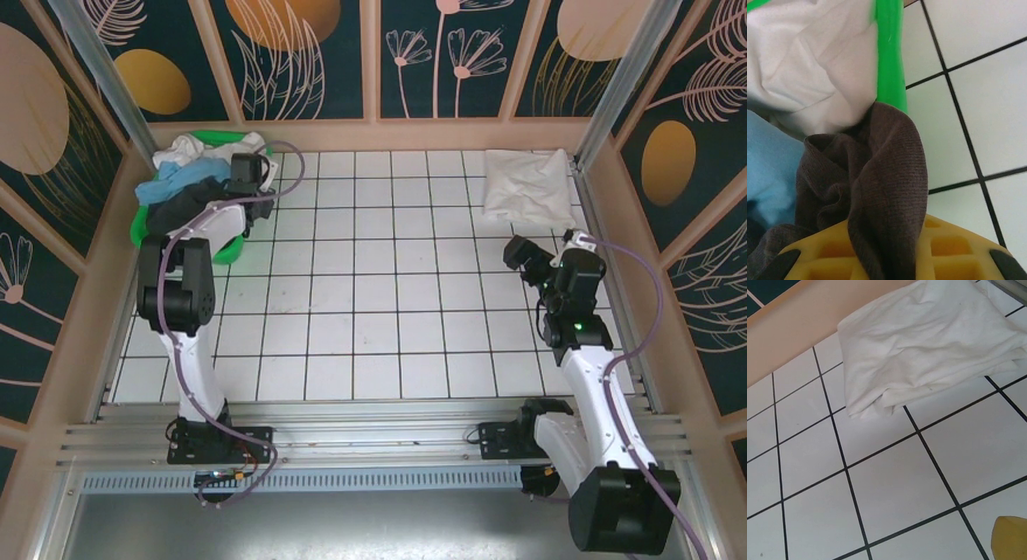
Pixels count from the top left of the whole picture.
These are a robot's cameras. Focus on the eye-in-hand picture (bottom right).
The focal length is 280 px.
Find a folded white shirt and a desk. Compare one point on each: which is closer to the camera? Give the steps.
Folded white shirt: at (932, 336), depth ≈ 37.1 cm
Desk: at (904, 470), depth ≈ 31.3 cm
Compare the depths: 31.3 < 37.1
Answer: desk
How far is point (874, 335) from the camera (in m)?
0.409
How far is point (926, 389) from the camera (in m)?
0.334
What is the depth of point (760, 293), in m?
0.462
